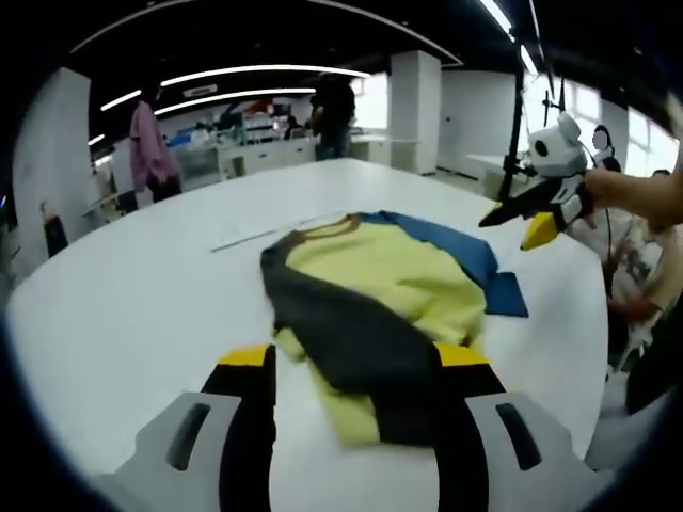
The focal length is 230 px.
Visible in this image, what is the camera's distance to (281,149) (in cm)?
213.7

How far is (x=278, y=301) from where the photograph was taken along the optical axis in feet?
0.795

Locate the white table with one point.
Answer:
(128, 310)

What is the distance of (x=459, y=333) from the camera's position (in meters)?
0.182

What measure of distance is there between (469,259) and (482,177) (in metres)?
2.028

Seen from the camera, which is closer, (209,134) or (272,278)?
(272,278)

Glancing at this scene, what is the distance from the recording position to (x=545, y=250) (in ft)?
1.160

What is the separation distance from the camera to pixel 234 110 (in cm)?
424.7

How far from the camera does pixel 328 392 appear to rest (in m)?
0.160

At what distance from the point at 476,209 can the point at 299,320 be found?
52.1cm

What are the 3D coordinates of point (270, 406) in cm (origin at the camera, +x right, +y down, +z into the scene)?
(-3.3, 6.4, 7.3)

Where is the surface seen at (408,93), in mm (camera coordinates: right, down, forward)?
(1076, -2982, 3413)

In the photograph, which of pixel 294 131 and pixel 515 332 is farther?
pixel 294 131

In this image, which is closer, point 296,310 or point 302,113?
point 296,310

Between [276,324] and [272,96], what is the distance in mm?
6224

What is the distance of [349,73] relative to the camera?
4.266 metres

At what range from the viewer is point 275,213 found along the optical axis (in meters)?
0.482

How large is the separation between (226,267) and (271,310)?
0.130 m

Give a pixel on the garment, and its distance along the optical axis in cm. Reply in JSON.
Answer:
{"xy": [379, 304], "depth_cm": 21.3}
